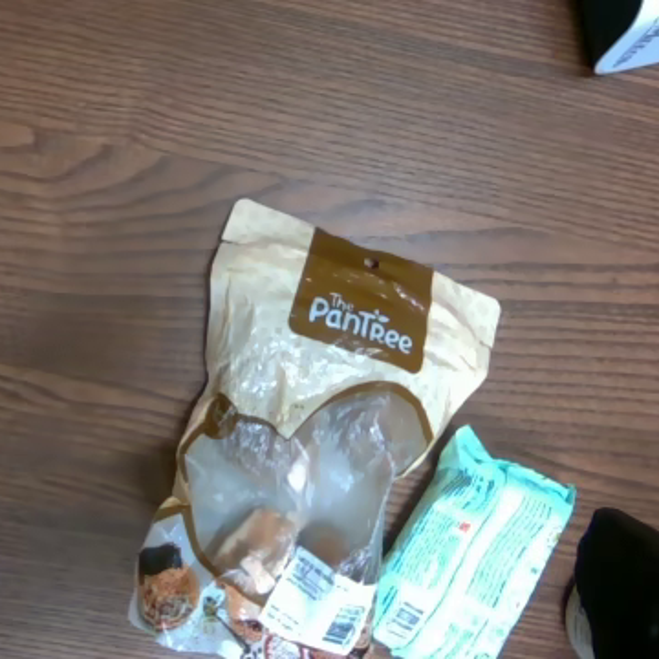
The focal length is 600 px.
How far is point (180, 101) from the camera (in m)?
0.31
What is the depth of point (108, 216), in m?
0.31
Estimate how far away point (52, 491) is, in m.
0.31
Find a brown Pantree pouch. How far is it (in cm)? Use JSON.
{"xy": [315, 440], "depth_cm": 28.4}
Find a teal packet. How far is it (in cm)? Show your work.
Position in the image: (471, 548)
Edges: (405, 528), (531, 596)
Apparent size = sqrt((531 - 405)^2 + (596 - 528)^2) = 143 px
Physical size: about 7.4 cm
Depth = focal length * physical size / apparent size = 600 * 7.4 / 143 = 31.0 cm
